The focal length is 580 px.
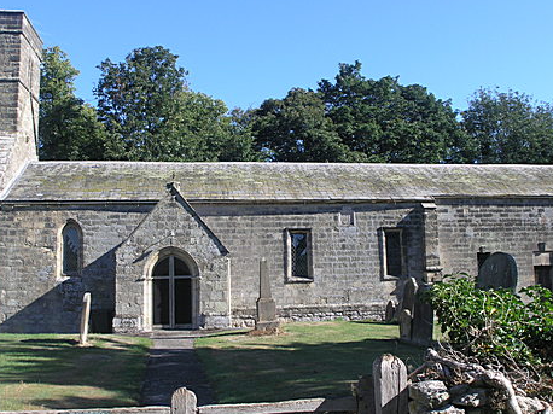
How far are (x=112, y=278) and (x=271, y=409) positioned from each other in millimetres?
17059

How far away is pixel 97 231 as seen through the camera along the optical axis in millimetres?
21713

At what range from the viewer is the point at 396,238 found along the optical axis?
23.8 m

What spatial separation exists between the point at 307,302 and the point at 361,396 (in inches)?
674

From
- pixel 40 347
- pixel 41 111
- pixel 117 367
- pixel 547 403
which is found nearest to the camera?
pixel 547 403

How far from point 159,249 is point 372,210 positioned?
864 centimetres

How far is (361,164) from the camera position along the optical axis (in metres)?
27.7

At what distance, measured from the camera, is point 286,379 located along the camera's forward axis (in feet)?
35.5

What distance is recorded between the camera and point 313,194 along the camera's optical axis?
76.7ft

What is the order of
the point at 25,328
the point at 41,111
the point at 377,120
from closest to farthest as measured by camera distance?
the point at 25,328 → the point at 41,111 → the point at 377,120

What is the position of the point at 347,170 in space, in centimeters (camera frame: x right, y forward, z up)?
(326, 2654, 167)

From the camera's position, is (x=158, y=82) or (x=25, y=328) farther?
(x=158, y=82)

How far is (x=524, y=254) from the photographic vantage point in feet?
80.2

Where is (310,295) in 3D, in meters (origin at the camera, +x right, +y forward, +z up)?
(1.35, 22.75, -3.44)

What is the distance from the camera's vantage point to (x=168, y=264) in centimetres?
2128

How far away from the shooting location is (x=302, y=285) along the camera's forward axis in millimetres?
22747

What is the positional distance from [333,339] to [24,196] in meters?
12.9

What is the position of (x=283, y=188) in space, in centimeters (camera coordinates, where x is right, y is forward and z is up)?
(28, 2382, 75)

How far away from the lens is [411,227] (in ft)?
77.9

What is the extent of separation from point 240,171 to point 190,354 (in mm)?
11228

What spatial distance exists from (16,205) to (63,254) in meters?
2.44

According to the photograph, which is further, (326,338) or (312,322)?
(312,322)

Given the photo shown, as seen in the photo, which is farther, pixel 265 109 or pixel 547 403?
pixel 265 109
